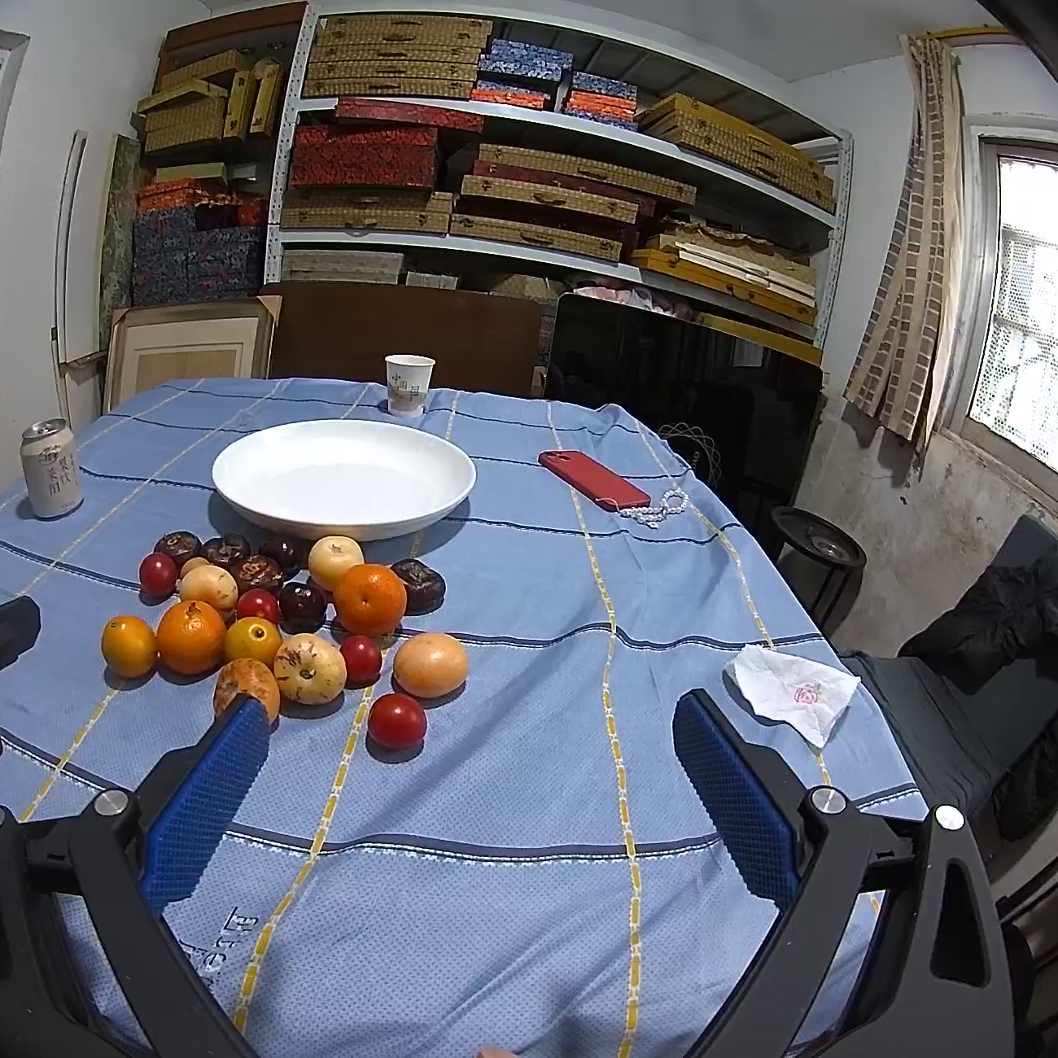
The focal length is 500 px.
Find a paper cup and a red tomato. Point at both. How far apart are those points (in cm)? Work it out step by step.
Paper cup: at (405, 373), depth ≈ 67.6 cm
Red tomato: at (396, 721), depth ≈ 24.3 cm
Offset across the image ≈ 34.8 cm
Depth offset = 67.6 − 24.3 = 43.3 cm
Distance = √(offset across the image² + depth offset²) = √(34.8² + 43.3²) = 55.6 cm
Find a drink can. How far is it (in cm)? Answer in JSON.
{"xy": [48, 453], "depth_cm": 34.4}
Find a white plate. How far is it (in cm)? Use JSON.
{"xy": [329, 475], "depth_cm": 50.3}
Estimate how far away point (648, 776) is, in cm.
25.0
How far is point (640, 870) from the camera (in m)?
0.198
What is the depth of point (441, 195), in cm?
121.0
